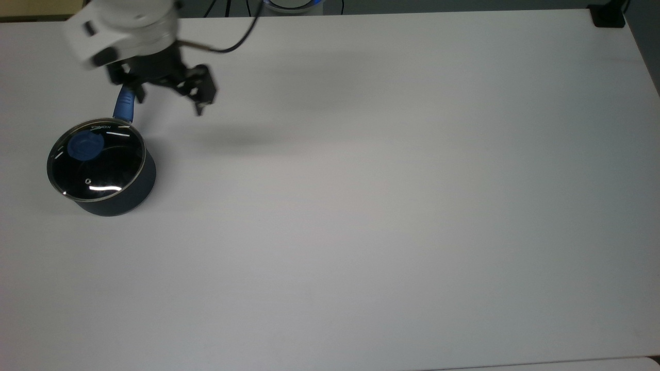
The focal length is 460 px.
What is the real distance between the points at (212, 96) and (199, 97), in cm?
1.9
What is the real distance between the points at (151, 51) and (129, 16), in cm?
5.8
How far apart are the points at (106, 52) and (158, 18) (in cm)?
7.1
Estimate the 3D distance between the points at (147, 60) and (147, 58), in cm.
0.4
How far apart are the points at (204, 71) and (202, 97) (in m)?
0.06
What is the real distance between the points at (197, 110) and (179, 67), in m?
0.10
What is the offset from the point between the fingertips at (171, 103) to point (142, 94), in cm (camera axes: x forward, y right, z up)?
-1.3, -4.2, 1.2
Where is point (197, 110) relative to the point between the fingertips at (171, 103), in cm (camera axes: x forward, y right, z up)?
-1.4, 4.4, -1.4
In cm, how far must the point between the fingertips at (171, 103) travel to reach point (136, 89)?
5.7
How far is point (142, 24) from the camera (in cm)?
50.8
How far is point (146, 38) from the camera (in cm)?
52.7
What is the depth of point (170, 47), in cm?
57.5
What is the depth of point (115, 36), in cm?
51.4
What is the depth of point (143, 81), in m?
0.65
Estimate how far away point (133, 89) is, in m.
0.68
